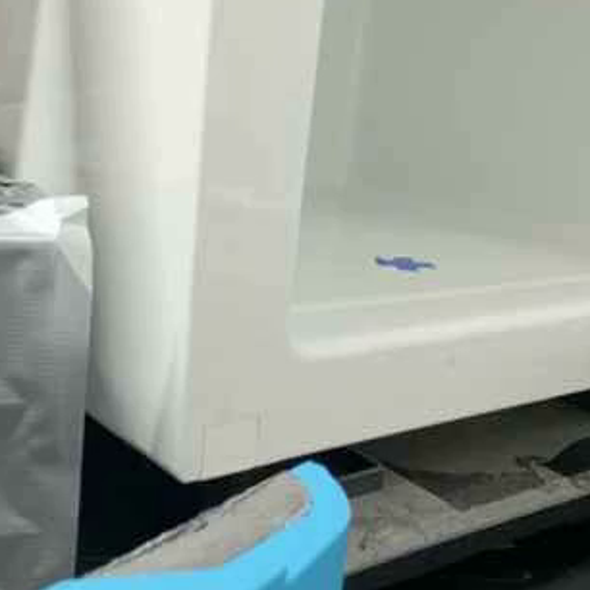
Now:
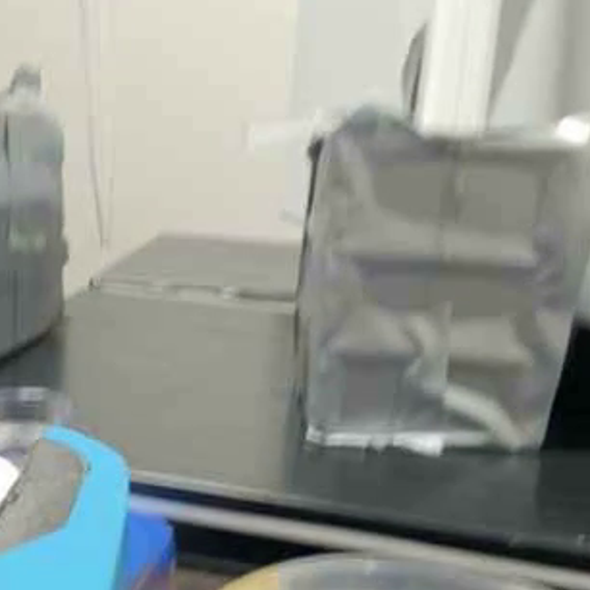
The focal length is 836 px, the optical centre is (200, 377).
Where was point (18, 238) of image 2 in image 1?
out of view
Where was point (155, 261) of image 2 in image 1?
out of view
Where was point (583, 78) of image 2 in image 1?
[93, 124]
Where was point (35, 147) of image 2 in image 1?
out of view
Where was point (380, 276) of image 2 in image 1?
out of view
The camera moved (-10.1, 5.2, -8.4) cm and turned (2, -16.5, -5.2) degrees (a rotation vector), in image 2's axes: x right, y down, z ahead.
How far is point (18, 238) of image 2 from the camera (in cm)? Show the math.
Same point in image 1: out of view, so can't triangulate
Depth by eye ≈ 38.7 cm
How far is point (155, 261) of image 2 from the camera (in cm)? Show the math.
Same point in image 1: out of view, so can't triangulate
Depth by eye ≈ 67.4 cm
